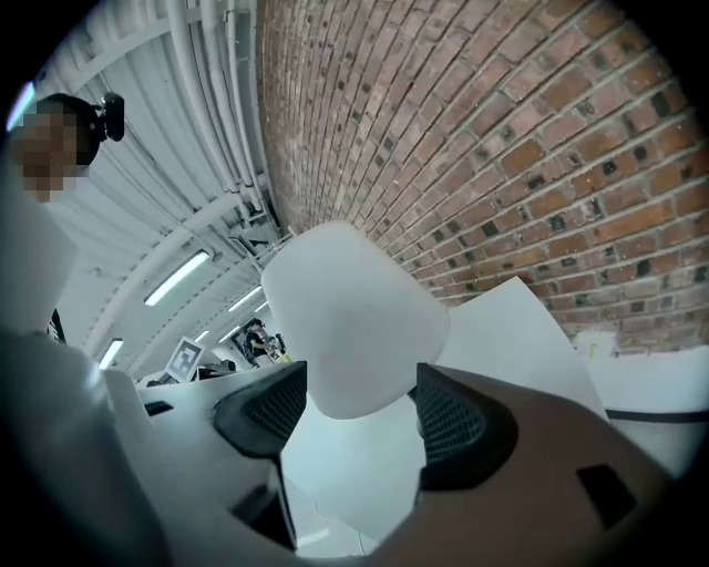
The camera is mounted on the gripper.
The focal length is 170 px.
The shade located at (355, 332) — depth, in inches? roughly 5.6 in
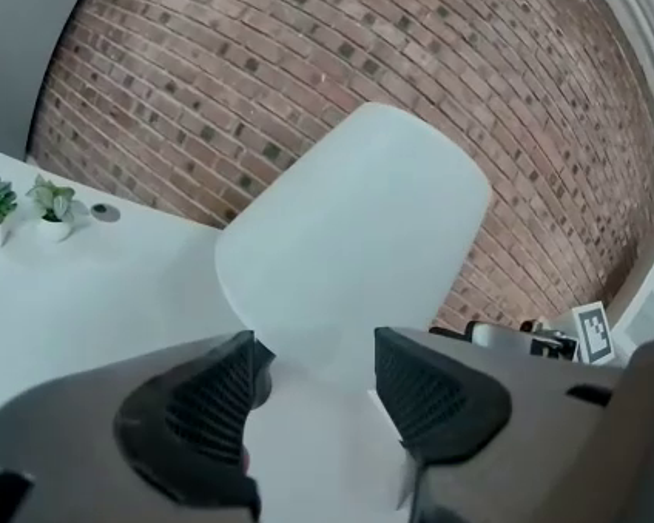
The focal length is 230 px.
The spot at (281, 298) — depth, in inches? roughly 5.7 in
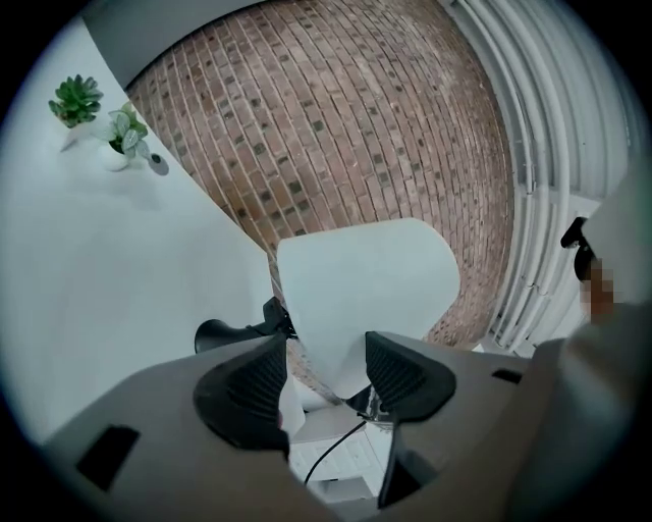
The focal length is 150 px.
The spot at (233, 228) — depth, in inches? roughly 17.4 in
